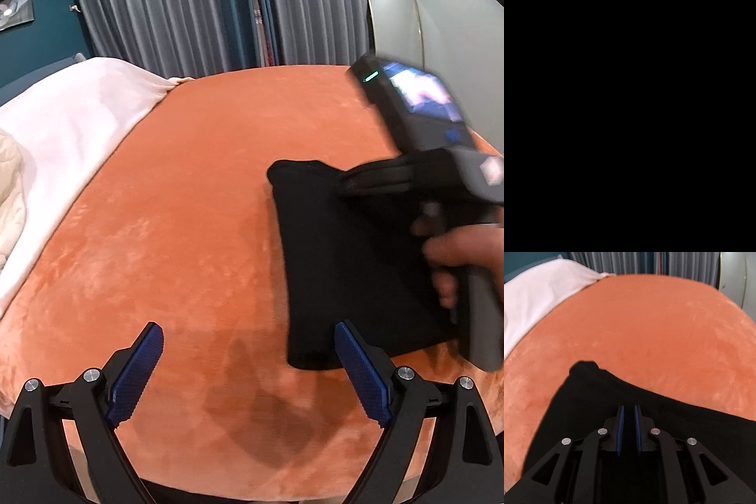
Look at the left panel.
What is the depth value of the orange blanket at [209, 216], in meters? 0.289 meters
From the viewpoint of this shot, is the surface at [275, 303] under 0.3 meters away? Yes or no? yes
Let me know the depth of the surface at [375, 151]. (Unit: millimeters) 350 millimeters
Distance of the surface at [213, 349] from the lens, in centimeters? 18.2 centimeters
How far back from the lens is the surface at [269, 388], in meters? 0.155 meters
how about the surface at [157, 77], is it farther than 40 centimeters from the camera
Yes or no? yes
